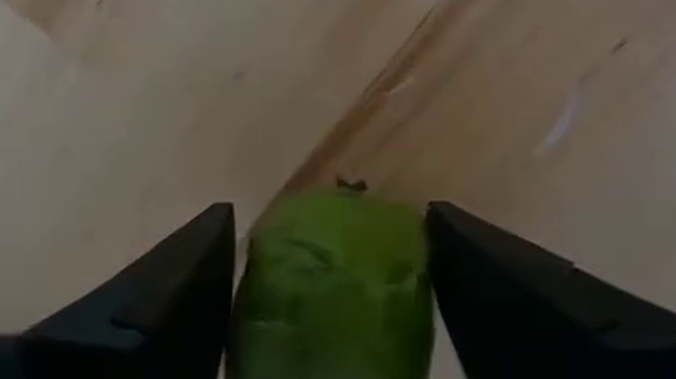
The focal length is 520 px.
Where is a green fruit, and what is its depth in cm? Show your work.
Pixel: (333, 331)
Opposite edges: (236, 303), (431, 303)
Size in the image = 431 - 236 = 195 px
Actual size ≈ 3.4 cm
Distance from the camera = focal length × actual size / size in the image = 520 × 3.4 / 195 = 9.1 cm
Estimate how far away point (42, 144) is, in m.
0.126
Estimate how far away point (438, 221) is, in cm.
9.5
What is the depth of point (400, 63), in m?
0.112
